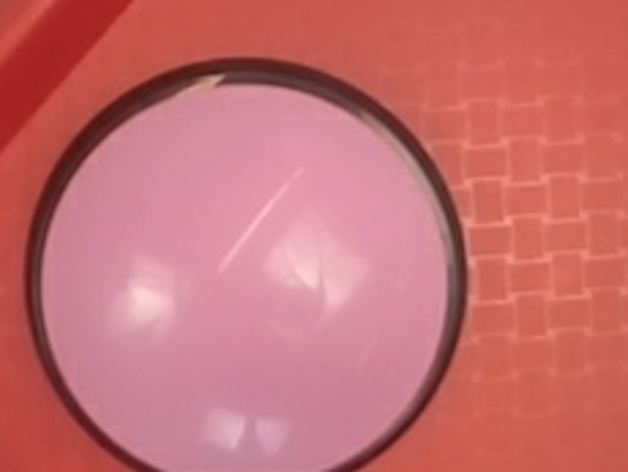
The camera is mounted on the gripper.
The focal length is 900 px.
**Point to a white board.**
not in this picture

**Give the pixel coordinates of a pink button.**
(x=247, y=279)

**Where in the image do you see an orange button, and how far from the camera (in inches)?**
no orange button in view

